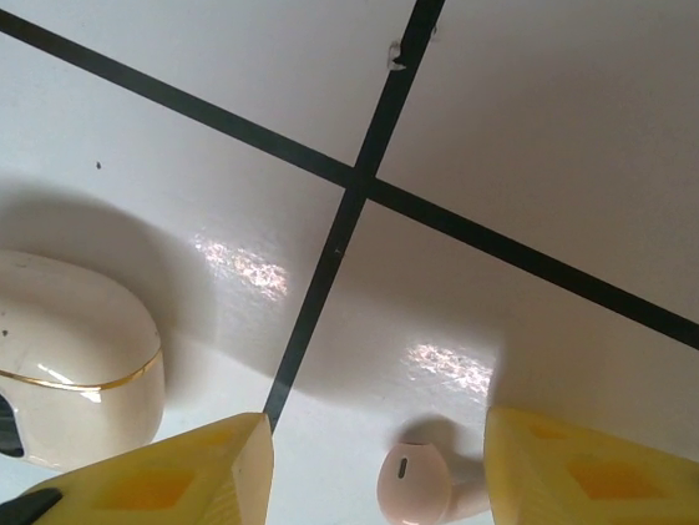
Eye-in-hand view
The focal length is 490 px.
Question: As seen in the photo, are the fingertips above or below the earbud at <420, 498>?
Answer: Above

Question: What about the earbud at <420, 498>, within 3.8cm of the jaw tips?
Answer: Yes

